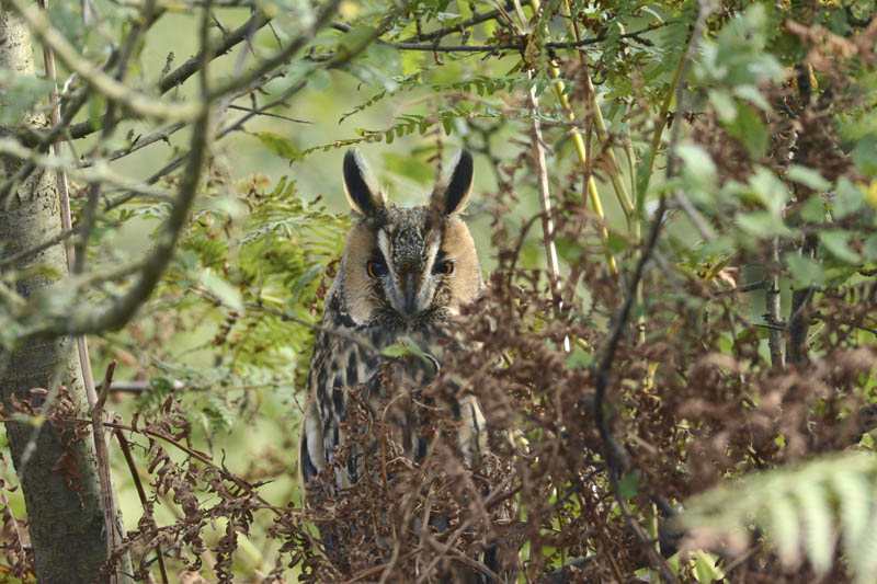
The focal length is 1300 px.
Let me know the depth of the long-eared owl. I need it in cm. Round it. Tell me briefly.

Roughly 94 centimetres from the viewpoint.

